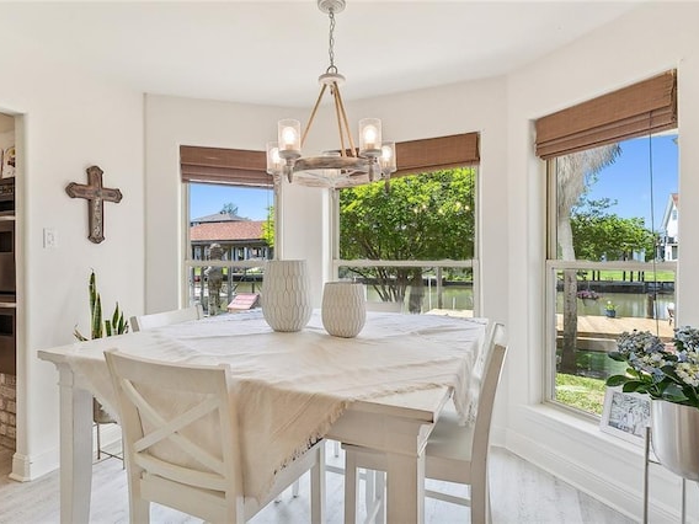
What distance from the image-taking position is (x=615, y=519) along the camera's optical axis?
212 cm

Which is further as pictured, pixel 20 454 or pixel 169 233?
pixel 169 233

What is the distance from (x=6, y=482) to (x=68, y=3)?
97.5 inches

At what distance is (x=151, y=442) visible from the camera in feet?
4.12

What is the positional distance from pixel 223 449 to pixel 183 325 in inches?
40.3

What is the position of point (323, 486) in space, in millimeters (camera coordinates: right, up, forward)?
(-103, -872, 1749)

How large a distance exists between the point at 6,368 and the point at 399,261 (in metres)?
2.61

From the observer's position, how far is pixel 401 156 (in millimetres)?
3231

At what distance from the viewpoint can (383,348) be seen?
1.61 m

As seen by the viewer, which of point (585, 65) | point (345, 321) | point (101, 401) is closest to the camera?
point (101, 401)

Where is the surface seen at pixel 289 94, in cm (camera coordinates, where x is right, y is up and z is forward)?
(-43, 119, 320)

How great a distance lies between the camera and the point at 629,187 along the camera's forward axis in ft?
7.99

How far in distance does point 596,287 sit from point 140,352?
7.73 feet

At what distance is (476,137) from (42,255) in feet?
9.05

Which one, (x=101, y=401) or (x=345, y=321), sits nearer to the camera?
(x=101, y=401)

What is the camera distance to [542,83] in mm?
2683

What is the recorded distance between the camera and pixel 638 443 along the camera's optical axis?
2.26 m

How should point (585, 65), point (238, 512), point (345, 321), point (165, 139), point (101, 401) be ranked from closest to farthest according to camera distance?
point (238, 512)
point (101, 401)
point (345, 321)
point (585, 65)
point (165, 139)

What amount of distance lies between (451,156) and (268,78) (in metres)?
1.31

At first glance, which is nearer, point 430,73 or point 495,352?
point 495,352

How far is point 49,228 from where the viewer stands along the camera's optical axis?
2.59m

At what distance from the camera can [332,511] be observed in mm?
2135

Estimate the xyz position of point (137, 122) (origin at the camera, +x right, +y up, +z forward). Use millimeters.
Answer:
(-1519, 999, 3188)
